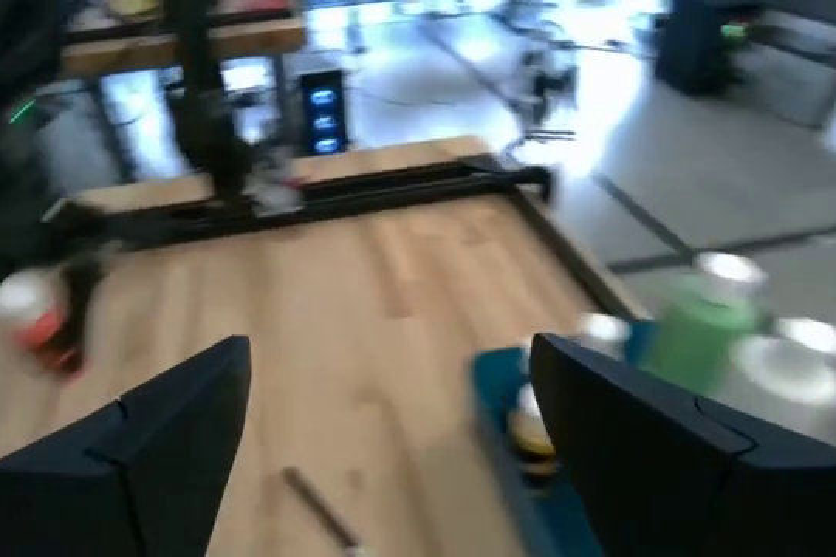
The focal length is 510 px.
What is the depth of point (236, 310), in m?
0.552
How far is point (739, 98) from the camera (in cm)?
284.6
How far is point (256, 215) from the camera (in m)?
0.658
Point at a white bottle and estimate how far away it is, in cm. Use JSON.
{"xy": [785, 386], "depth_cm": 27.1}
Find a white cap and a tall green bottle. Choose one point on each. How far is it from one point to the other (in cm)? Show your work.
White cap: pixel (731, 273), depth ≈ 30.5 cm
Tall green bottle: pixel (709, 316), depth ≈ 31.4 cm
Difference in the image plane ≈ 2.8 cm
Depth difference = 31.4 − 30.5 = 0.9 cm
Straight-line distance = √(difference in the image plane² + depth difference²) = √(2.8² + 0.9²) = 2.9 cm
